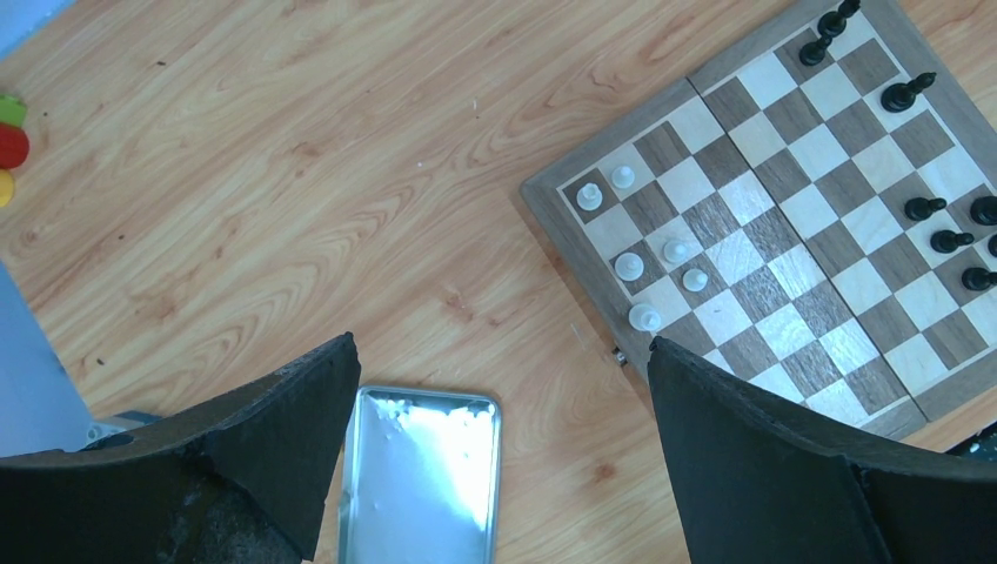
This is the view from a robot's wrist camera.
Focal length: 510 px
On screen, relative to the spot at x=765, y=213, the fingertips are lower.
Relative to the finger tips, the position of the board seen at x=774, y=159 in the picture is higher.
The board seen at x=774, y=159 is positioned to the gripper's right.
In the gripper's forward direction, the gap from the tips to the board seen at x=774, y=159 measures 8.3 inches.
